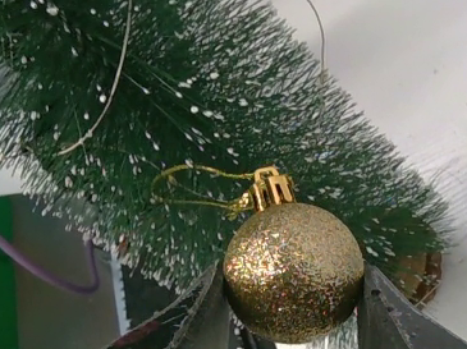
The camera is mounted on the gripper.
Query: Let's figure out how wide the gold glitter ball is. Give it in cm.
Result: 3.5
Query: Tell me how far it is between the tree at pixel <111, 54> and the gold glitter ball at pixel <293, 261>. Give it in cm.
Result: 7.3
Query: At what distance from the camera does the gold glitter ball appear? Give it in cm.
Result: 12.2
